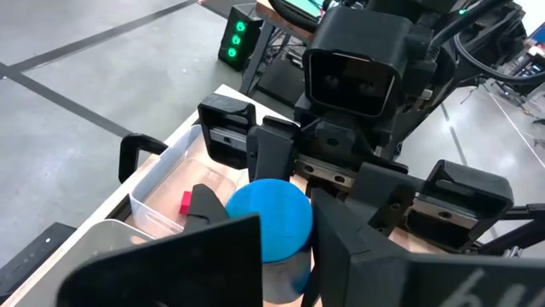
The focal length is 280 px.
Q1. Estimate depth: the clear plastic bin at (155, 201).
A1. 45.7 centimeters.

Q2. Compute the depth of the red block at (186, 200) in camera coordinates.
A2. Roughly 45.0 centimeters.

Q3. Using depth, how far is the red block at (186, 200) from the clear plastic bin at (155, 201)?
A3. 5.4 centimeters or so.

